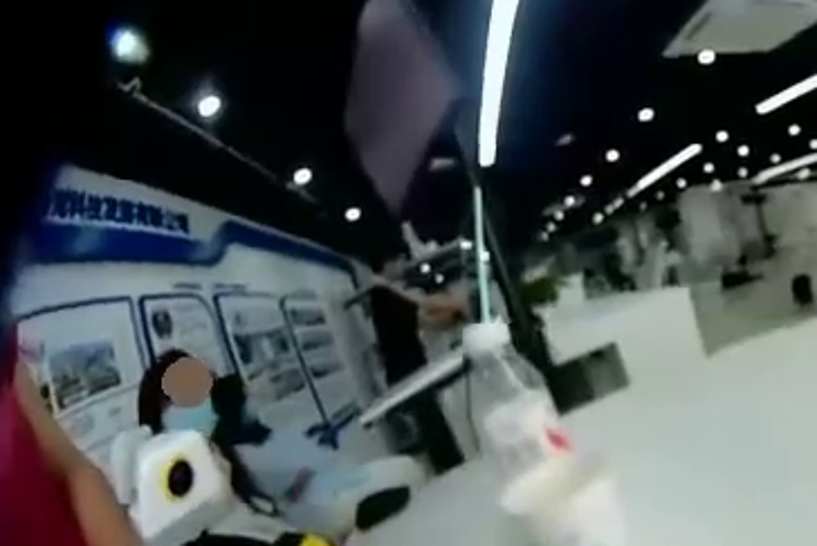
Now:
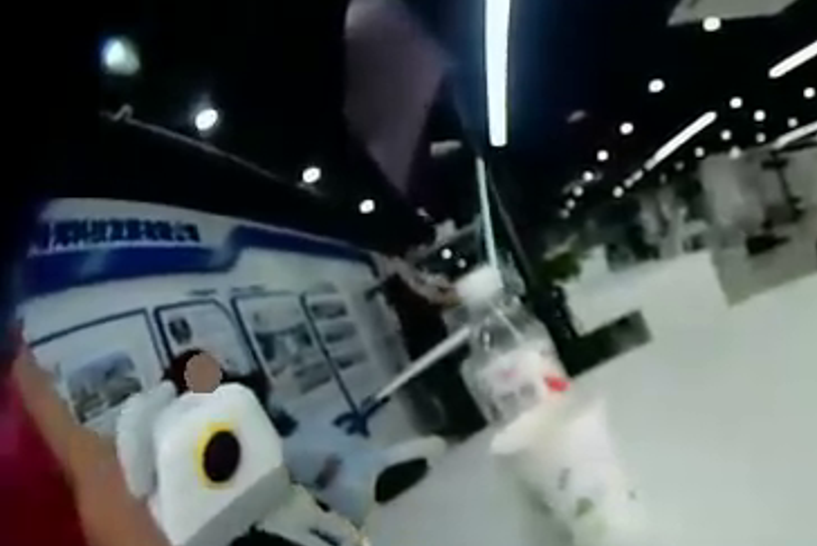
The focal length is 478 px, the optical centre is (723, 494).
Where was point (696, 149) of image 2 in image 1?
[679, 180]
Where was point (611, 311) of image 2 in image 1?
[587, 342]
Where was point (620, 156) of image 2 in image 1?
[603, 182]
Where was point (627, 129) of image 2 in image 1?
[613, 156]
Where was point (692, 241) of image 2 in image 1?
[668, 273]
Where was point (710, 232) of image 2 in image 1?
[685, 264]
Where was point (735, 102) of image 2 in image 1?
[720, 135]
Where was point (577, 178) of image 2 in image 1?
[559, 202]
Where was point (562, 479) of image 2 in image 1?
[570, 541]
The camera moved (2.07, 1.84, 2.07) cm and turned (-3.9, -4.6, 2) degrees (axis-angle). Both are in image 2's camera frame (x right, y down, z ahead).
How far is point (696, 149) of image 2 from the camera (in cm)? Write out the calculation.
In image 1: (679, 180)
Lens distortion: too large to triangulate
Depth ≈ 424.4 cm
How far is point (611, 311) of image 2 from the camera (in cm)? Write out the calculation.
In image 1: (587, 342)
Lens distortion: too large to triangulate
Depth ≈ 183.6 cm
